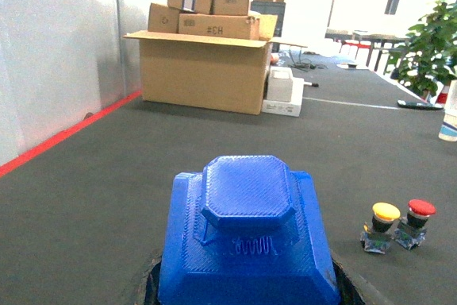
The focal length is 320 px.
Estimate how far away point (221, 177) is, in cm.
7.9
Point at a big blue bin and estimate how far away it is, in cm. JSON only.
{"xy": [249, 293], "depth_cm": 7.3}
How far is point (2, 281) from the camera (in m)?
0.44
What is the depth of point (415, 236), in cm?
51.8
